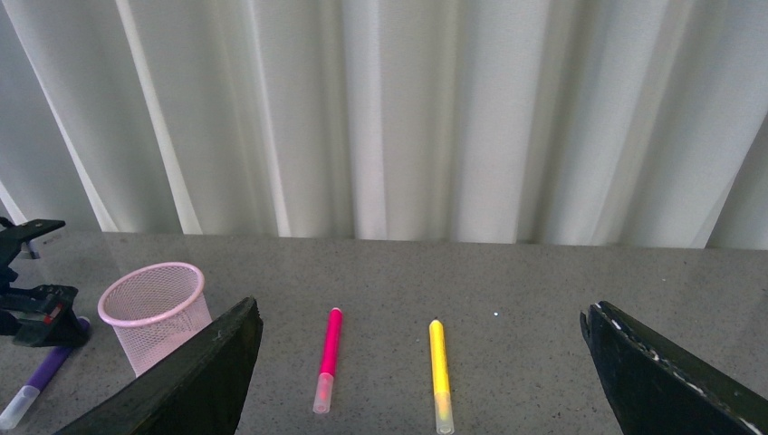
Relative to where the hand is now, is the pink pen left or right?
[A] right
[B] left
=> [B]
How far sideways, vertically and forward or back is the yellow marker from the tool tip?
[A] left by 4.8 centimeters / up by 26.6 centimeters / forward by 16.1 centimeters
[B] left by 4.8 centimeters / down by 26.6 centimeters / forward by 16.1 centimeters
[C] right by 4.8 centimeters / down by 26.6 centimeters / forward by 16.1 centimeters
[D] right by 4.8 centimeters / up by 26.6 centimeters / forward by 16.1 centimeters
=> [C]
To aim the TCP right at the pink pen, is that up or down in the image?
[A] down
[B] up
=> [A]
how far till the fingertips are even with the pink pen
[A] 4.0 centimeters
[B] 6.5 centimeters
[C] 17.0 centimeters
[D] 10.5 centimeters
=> [C]
